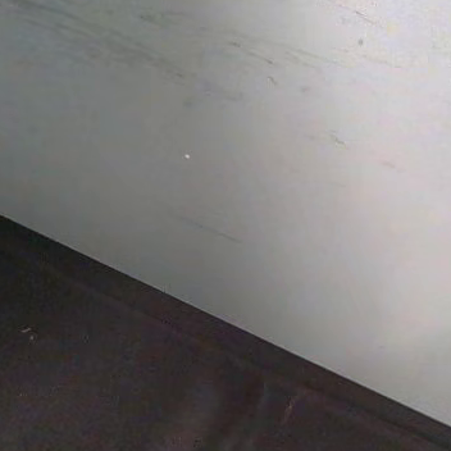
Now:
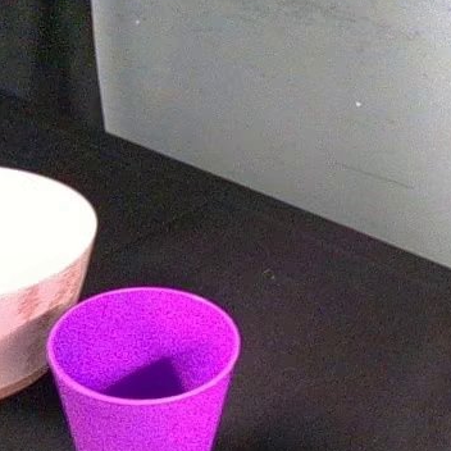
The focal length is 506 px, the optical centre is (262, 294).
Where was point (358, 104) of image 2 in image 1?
[186, 156]
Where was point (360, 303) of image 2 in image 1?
[129, 366]
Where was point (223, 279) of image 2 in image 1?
out of view
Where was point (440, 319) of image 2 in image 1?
[212, 384]
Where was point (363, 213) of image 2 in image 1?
[194, 264]
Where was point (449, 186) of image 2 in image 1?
[273, 243]
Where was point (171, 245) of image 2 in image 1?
out of view
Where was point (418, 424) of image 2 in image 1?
out of view
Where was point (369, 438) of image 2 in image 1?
out of view
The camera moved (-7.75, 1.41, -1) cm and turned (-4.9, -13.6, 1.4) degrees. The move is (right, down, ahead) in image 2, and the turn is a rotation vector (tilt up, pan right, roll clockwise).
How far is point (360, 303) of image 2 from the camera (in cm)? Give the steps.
In image 1: (129, 366)
Lens distortion: small
With the camera's turn undone = (129, 366) rotated by (4.9, 13.6, -1.4) degrees = (254, 322)
Parallax in x = 254 - 360 = -106 px
Pixels from centre = 254 - 262 = -8 px
Depth = (focal length × move right - pixels from centre × move ahead) / parallax = (506 × (-7.75) - (-8) × (-1)) / (-106) = (-3921.5 - 8) / (-106) = -3929.5 / (-106) = 37.1 cm
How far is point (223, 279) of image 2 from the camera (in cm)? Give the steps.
In image 1: out of view, so can't triangulate
Depth by eye ≈ 36.7 cm
